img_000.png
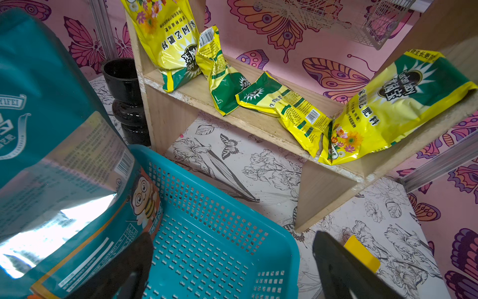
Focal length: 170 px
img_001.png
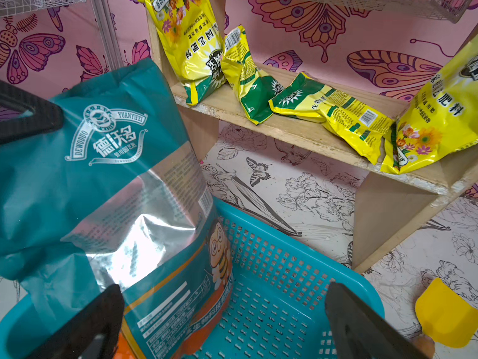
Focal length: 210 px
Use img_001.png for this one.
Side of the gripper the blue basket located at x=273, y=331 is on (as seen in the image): right
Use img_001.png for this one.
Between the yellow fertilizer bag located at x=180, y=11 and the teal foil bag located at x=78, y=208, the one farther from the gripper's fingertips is the yellow fertilizer bag.
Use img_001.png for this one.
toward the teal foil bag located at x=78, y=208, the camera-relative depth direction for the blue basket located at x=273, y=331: closer
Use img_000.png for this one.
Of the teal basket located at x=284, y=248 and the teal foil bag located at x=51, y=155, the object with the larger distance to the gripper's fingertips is the teal basket.
